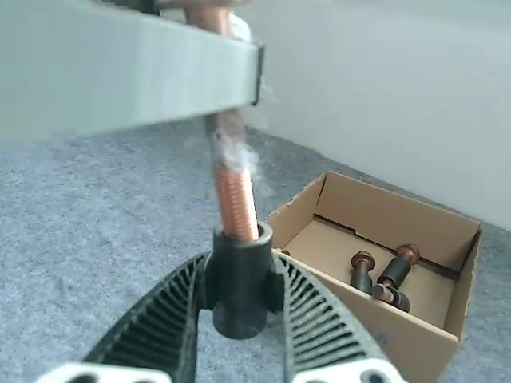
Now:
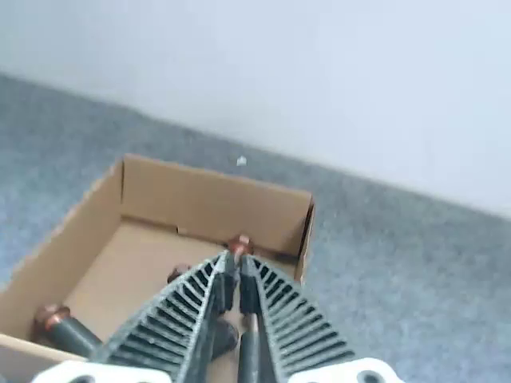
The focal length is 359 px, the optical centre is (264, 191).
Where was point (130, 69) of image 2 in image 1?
[324, 121]
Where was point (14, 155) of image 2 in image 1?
hidden
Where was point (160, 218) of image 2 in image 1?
[343, 221]
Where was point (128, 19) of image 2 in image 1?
[335, 85]
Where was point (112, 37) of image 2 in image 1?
[317, 98]
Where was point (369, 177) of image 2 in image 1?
out of view
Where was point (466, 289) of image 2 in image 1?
out of view
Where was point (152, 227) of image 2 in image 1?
[334, 227]
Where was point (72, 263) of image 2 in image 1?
[288, 231]
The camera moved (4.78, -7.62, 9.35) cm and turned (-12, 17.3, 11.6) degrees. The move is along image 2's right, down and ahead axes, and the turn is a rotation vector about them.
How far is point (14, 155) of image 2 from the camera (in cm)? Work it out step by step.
Match in image 1: hidden, so can't triangulate
Estimated depth ≈ 35.0 cm
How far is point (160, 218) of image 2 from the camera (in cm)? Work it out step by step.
Match in image 1: (343, 221)
Lens distortion: small
Without the rotation = (343, 221) rotated by (12, -17.3, -11.6) degrees = (231, 140)
Parallax in y = 140 − 218 = -78 px
Pixels from centre = 140 − 191 = -51 px
Depth = (focal length × move down − pixels from centre × move ahead) ÷ parallax = (359 × (-7.62) − (-51) × 9.35) ÷ (-78) = (-2735.58 − (-476.85)) ÷ (-78) = -2258.73 ÷ (-78) = 29.0 cm
